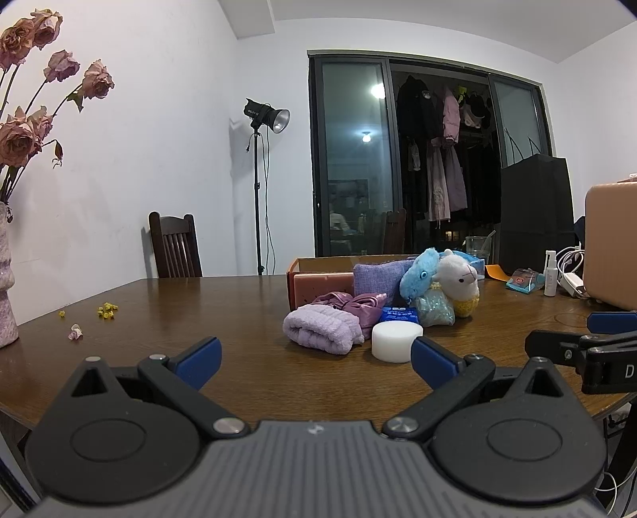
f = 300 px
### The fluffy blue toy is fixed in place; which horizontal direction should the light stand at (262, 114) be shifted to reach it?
right

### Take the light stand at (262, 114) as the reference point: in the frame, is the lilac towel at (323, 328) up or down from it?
down

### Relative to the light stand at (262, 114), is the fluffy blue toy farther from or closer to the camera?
closer

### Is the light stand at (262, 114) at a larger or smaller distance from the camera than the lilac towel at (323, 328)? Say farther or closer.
farther

